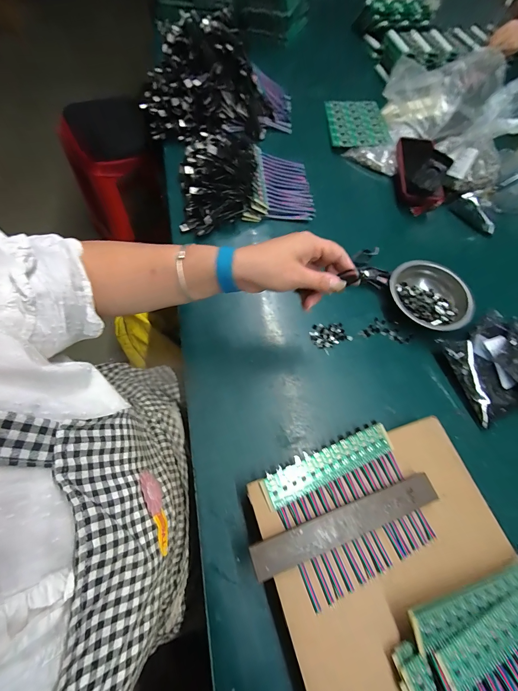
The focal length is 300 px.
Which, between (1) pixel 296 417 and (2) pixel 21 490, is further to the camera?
(1) pixel 296 417

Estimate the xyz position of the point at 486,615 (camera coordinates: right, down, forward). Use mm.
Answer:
(211, 251, 276)

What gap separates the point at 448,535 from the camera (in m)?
0.32

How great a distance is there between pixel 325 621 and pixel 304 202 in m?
0.63

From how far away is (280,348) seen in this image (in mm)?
454

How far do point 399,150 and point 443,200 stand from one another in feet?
0.49

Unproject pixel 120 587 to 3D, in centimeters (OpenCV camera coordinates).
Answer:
(-10.0, 17.5, 21.5)

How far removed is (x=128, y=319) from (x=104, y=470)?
0.65 meters

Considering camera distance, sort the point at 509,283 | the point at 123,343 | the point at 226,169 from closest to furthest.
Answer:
the point at 226,169, the point at 509,283, the point at 123,343

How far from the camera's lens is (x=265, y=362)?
443 mm

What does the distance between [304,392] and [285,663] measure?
0.936 ft

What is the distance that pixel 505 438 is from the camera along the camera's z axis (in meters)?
0.41

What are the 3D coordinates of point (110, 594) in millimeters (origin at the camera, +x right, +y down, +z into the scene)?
(-104, 175, 210)

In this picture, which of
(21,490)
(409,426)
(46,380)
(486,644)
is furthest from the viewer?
(409,426)

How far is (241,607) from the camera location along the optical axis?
313mm

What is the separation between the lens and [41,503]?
0.19 m

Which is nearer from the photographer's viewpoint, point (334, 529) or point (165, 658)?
point (334, 529)

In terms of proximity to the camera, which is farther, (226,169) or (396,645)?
(226,169)

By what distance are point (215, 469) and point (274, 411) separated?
0.350ft

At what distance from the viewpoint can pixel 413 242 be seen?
2.156ft

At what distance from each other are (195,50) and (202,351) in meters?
0.60

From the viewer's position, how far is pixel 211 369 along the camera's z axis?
439mm

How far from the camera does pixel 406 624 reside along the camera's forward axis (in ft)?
0.92
